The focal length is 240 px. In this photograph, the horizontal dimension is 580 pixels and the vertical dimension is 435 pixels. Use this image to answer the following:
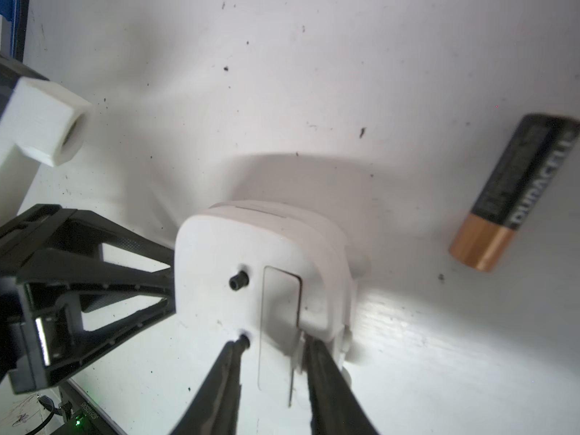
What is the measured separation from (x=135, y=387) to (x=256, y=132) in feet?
0.982

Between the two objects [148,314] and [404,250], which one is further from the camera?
[148,314]

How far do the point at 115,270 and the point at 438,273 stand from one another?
15.9cm

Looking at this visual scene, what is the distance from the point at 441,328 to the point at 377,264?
0.035 meters

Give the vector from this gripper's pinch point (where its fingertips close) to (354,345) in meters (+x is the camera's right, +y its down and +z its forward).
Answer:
(0.041, 0.011, 0.035)

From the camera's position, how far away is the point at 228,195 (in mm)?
146

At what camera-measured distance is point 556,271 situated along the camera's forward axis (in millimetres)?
93

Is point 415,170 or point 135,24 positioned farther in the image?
point 135,24

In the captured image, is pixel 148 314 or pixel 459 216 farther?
pixel 148 314

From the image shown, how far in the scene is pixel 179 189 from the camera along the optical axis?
0.166 metres

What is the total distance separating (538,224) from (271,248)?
0.309 feet

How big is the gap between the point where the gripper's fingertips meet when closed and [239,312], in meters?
0.024

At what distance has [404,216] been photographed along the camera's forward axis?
10.9 centimetres

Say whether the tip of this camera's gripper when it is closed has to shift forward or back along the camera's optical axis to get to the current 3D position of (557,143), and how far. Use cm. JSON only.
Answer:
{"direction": "back", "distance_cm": 1.9}

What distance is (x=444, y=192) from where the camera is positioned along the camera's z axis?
4.03 inches

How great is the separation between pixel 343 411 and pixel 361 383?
8.0 cm

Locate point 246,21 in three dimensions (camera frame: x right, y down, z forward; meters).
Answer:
(-0.023, -0.094, 0.124)

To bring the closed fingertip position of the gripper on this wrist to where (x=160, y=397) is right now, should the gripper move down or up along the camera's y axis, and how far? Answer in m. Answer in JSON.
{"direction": "down", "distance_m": 0.119}

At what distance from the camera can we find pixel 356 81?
10.8cm

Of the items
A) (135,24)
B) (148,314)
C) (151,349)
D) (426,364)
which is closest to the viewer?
(426,364)

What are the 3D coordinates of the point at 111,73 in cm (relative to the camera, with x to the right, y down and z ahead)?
(-14.2, -10.7, 18.1)

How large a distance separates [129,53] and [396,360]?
246 millimetres

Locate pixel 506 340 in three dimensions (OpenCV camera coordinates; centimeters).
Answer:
(8.3, 4.4, 10.2)

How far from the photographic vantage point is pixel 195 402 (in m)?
0.065

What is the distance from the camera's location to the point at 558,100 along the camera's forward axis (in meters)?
0.085

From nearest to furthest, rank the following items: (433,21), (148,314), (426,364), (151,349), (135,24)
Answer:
1. (433,21)
2. (426,364)
3. (148,314)
4. (135,24)
5. (151,349)

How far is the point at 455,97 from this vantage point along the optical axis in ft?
0.314
